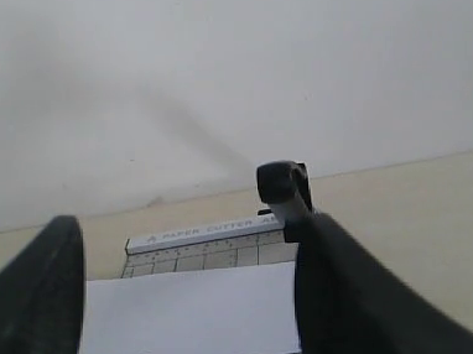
Input: left or right to line up w/ the paper located at (217, 312)?
[a] left
[b] right
Output: [b]
Input: Compute the up-down displacement of the paper located at (217, 312) from the gripper's pointing axis in the gripper's own frame.
[a] 10.6 in down
[b] 10.6 in up
Output: [a]
Input: What's the forward offset of the paper located at (217, 312) from the fingertips along the tool axis?
[a] 11.9 in
[b] 5.9 in
Output: [a]
